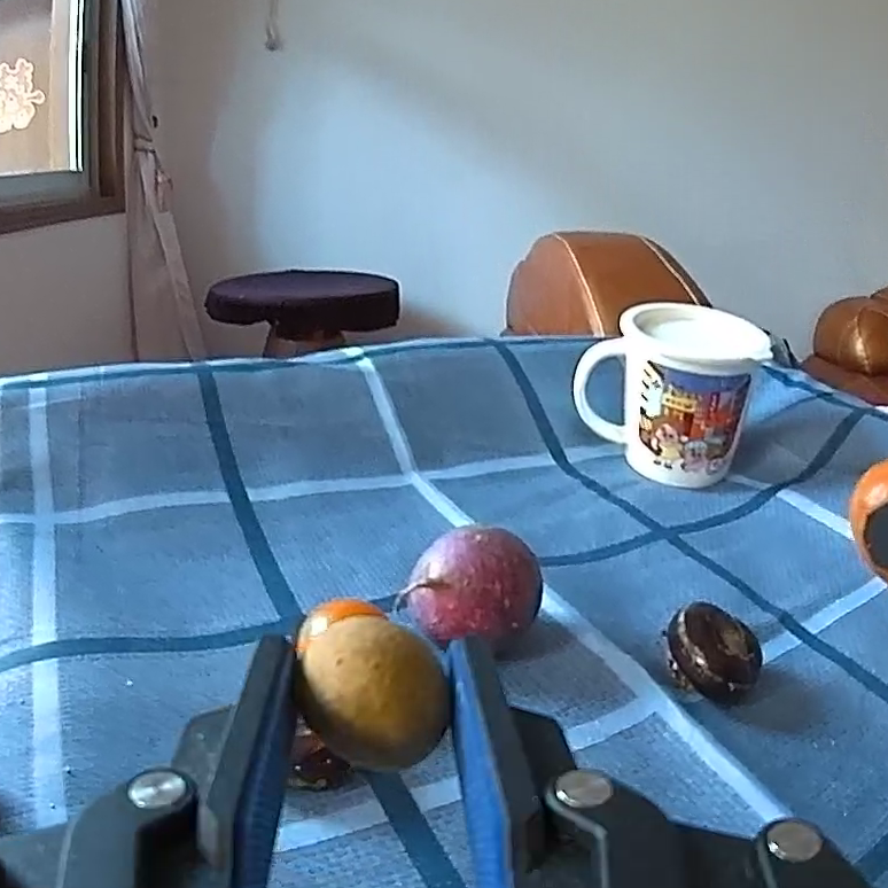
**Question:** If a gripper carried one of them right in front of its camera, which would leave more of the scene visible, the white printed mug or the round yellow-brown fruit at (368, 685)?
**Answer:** the round yellow-brown fruit

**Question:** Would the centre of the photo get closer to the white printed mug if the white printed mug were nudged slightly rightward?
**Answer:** no

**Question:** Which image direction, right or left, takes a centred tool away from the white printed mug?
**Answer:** left

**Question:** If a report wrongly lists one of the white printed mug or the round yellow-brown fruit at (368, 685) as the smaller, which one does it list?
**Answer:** the white printed mug

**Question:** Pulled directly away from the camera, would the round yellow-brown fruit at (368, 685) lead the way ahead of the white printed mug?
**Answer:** no

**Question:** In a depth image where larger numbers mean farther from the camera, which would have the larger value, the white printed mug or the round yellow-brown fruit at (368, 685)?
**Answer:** the white printed mug

